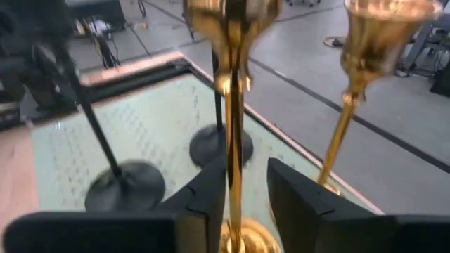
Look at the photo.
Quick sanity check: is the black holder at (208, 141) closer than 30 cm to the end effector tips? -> Yes
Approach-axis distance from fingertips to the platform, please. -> Approximately 18.4 cm
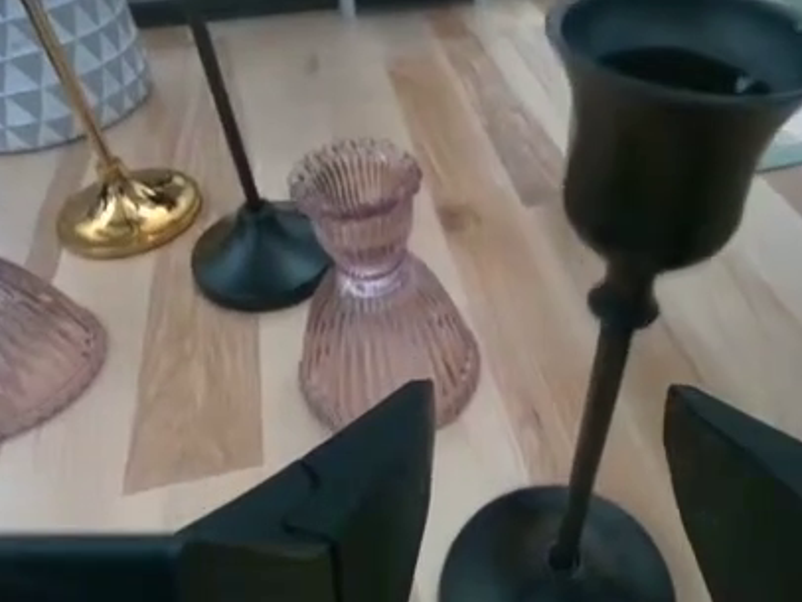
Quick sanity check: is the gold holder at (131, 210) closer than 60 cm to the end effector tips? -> Yes
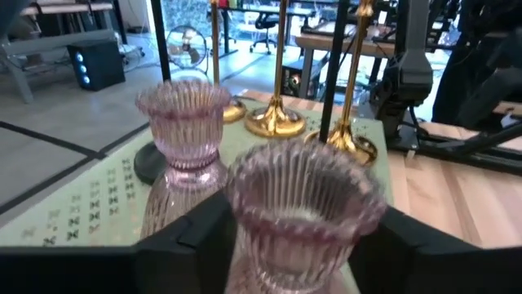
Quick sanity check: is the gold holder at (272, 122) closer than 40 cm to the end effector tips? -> Yes
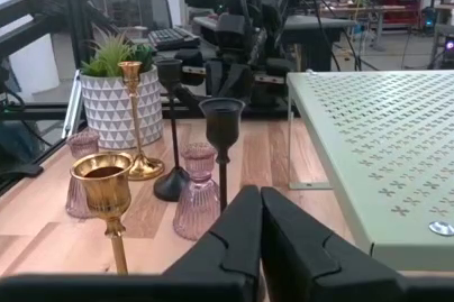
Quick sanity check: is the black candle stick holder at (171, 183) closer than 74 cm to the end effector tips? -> Yes
